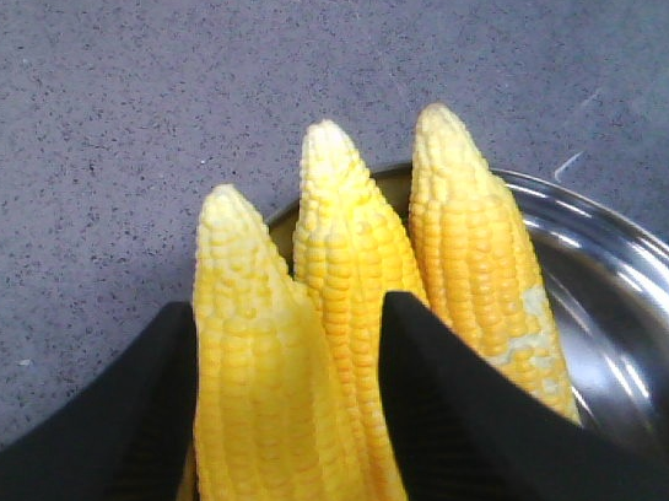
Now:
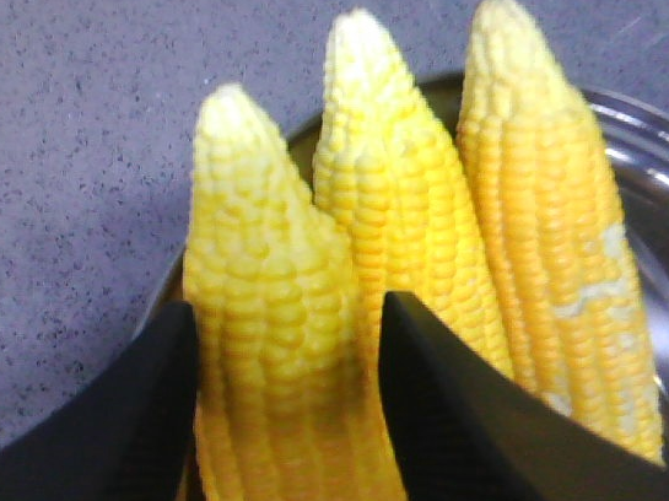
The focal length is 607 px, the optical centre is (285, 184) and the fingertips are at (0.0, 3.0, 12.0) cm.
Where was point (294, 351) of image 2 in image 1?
[276, 391]
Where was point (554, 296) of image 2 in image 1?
[487, 348]
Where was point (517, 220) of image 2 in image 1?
[455, 285]
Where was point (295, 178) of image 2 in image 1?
[274, 255]
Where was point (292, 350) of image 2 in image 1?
[275, 390]
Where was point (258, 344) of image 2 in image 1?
[248, 386]
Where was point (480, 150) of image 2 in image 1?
[425, 227]
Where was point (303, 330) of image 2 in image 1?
[283, 374]
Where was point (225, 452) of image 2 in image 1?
[222, 478]
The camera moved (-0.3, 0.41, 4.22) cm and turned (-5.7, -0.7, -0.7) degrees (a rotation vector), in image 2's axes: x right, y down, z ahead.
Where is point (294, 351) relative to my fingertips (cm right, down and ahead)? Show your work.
Match in image 1: (276, 391)
Lens distortion: small, but the parallax is too slight for a reliable depth
Depth by eye: about 11.6 cm
Right of the camera = (x - centre x) * depth / focal length = (294 - 285) * 11.6 / 607 = 0.2 cm
Down from the camera = (y - centre y) * depth / focal length = (351 - 184) * 11.6 / 607 = 3.2 cm
From the fingertips = (right, down, depth) - fingertips = (0.2, 3.2, 11.6) - (0.0, 3.0, 12.0) = (0.2, 0.2, -0.4) cm
Between the fingers? yes
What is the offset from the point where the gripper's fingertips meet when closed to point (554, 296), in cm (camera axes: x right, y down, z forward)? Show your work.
Match in image 1: (487, 348)
Lens distortion: small
Corrected for the turn = (487, 348) rotated by (5.7, 0.7, 0.7) degrees = (489, 288)
Disparity in x = 489 - 554 = -65 px
Pixels from centre = 489 - 285 = 204 px
Depth = (focal length * move right - pixels from centre * move ahead) / disparity = (607 * (-0.3) - 204 * 4.22) / (-65) = (-182.1 - 860.88) / (-65) = -1042.98 / (-65) = 16.0 cm
Right of the camera = (x - centre x) * depth / focal length = (554 - 285) * 16.0 / 607 = 7.1 cm
Down from the camera = (y - centre y) * depth / focal length = (296 - 184) * 16.0 / 607 = 3.0 cm
From the fingertips = (right, down, depth) - fingertips = (7.1, 3.0, 16.0) - (0.0, 3.0, 12.0) = (7.1, 0.0, 4.0) cm
Between the fingers? no
